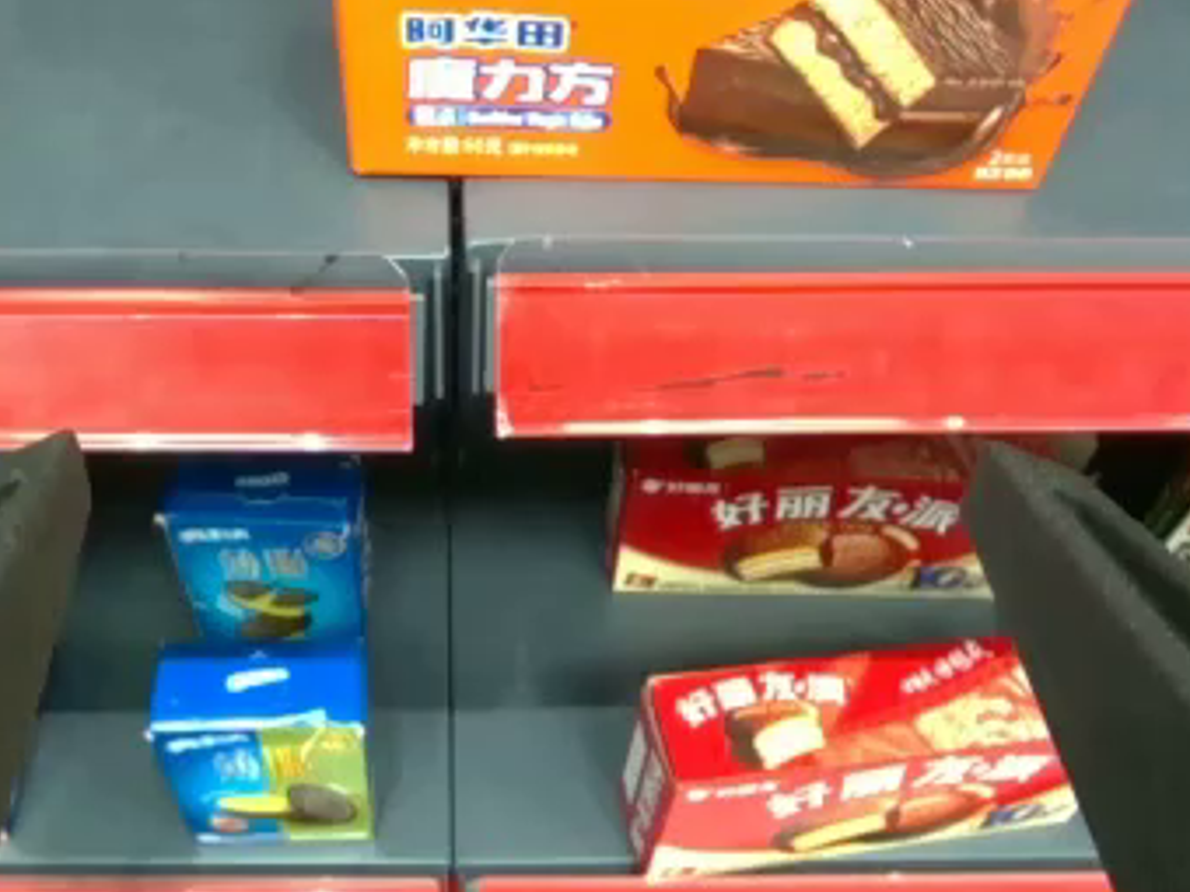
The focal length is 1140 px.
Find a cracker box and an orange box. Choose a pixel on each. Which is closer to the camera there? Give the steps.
Cracker box: at (852, 753), depth ≈ 53.7 cm
Orange box: at (750, 33), depth ≈ 27.5 cm
Depths: 27.5 < 53.7
Answer: orange box
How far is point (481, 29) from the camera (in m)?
0.28
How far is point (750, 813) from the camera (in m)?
0.56
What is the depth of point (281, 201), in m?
0.30
